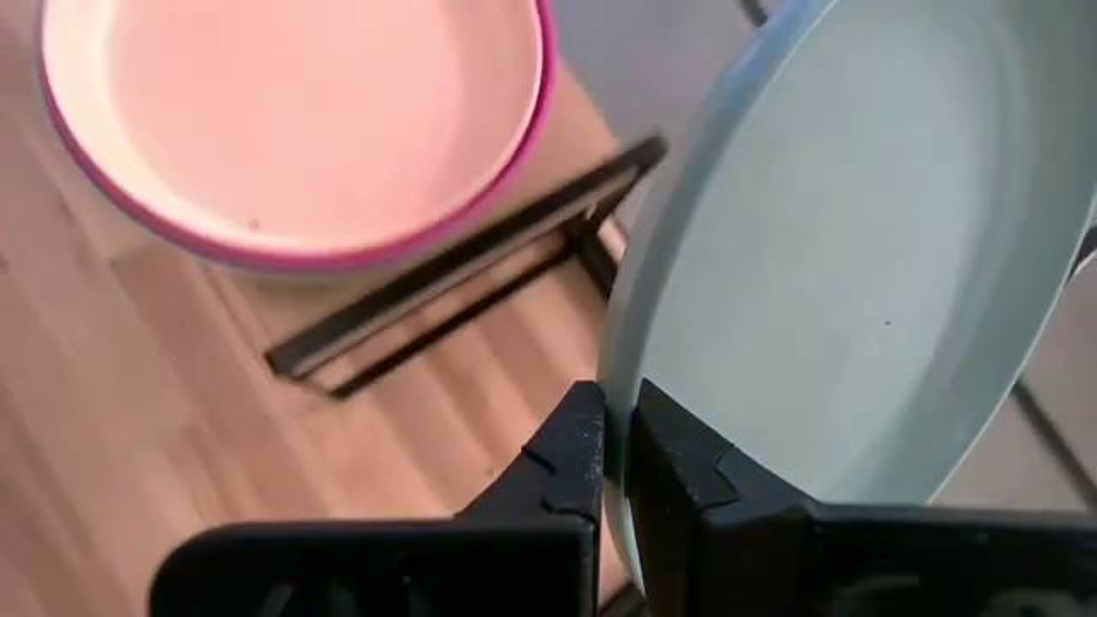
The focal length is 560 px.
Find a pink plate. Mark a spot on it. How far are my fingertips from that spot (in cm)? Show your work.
Where the fingertips would meet: at (615, 405), depth ≈ 10.9 cm
Pink plate: at (302, 131), depth ≈ 23.4 cm
Ahead = object depth − fingertip depth = 23.4 − 10.9 = 12.5 cm
Right of the fingertips ≈ -12.0 cm
Down from the fingertips ≈ -9.5 cm
Distance = √(ahead² + right² + down²) = √(12.5² + (-12.0)² + (-9.5)²) = 19.8 cm
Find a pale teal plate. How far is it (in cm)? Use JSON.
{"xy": [863, 223], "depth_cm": 15.4}
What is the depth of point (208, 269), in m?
0.37
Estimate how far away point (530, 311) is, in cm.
42.5
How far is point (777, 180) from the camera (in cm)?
12.7
